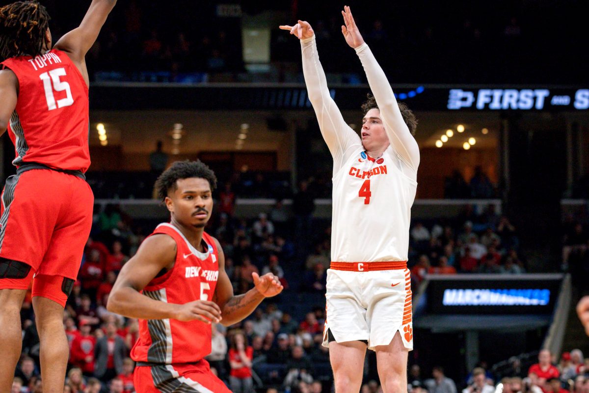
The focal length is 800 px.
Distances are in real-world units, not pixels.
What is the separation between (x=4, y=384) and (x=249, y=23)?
89.6 feet

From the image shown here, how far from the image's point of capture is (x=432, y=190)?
32.8 meters

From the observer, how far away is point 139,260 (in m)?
4.74

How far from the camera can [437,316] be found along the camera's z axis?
74.8 ft

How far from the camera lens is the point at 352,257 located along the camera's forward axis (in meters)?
5.88

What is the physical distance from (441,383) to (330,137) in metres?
11.7

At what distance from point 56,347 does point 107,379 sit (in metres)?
11.2

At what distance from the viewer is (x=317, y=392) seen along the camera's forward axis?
603 inches

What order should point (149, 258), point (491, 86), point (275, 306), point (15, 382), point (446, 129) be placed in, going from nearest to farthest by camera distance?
1. point (149, 258)
2. point (15, 382)
3. point (275, 306)
4. point (491, 86)
5. point (446, 129)

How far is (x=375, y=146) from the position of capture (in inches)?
241

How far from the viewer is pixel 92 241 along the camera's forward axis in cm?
2131

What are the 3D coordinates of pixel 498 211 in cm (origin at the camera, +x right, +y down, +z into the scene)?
(691, 52, 2691)

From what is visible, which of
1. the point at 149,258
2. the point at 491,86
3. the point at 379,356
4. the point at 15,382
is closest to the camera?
the point at 149,258

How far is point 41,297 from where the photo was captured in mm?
4902

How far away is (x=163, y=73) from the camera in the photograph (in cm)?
2375

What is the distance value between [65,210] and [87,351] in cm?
1109

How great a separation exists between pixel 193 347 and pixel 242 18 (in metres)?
26.8

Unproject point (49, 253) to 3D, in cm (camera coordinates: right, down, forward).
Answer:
(-153, 36, 496)

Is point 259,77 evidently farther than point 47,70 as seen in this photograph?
Yes

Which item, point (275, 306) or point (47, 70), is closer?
point (47, 70)

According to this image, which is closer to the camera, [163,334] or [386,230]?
[163,334]

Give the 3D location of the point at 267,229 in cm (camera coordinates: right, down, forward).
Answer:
(-83, 99, 2423)

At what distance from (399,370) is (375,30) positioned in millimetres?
21769
